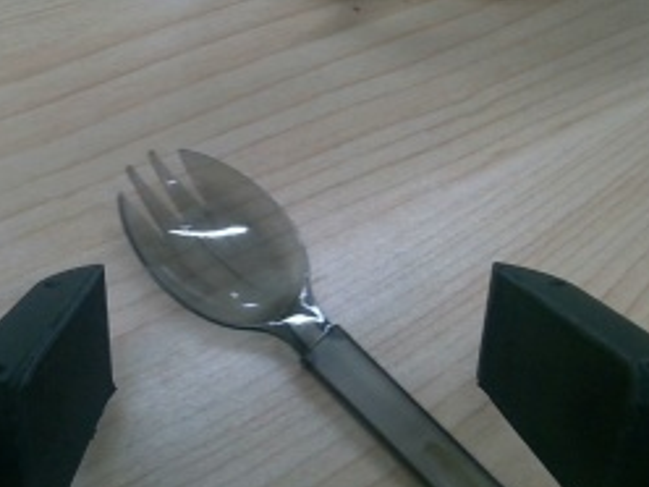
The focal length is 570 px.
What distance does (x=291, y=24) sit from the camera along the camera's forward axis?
16.6 cm

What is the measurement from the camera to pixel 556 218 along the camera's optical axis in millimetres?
154

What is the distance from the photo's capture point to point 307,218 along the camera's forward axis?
0.452ft

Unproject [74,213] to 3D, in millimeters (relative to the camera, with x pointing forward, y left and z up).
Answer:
(125, 58, 7)

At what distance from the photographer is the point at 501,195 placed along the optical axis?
6.05 inches

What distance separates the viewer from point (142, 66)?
0.486 ft

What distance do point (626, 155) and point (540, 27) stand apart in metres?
0.05

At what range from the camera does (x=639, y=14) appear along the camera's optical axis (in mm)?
198

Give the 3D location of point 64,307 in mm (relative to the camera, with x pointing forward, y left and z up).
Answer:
(75, 36, -9)

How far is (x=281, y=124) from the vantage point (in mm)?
149

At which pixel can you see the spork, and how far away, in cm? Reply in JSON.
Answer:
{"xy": [234, 252], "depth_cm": 12.8}

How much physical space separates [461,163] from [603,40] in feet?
0.23

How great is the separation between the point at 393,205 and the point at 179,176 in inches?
2.09

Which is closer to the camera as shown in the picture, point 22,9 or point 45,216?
point 45,216

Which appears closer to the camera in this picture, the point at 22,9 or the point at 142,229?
the point at 142,229

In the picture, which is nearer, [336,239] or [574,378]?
[574,378]

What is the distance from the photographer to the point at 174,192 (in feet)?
0.44

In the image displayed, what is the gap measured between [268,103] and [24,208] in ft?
0.22
